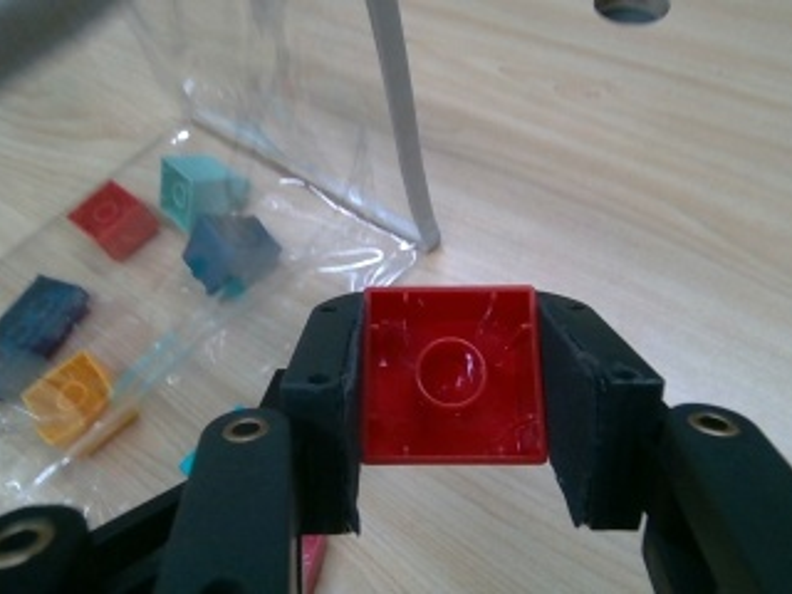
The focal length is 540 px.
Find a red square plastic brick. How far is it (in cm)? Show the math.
Location: (451, 412)
Opposite edges: (454, 288), (454, 461)
Span in the image = 461 - 288 = 173 px
Actual span ~ 3.3 cm
Depth = focal length * actual span / span in the image = 540 * 3.3 / 173 = 10.3 cm
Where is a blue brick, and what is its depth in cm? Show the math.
Location: (231, 253)
Opposite edges: (193, 274), (260, 224)
Span in the image = sqrt((260 - 193)**2 + (274 - 224)**2) = 84 px
Actual span ~ 4.2 cm
Depth = focal length * actual span / span in the image = 540 * 4.2 / 84 = 27.0 cm
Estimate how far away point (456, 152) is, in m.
0.310
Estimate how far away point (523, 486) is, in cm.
21.3
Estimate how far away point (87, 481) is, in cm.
23.3
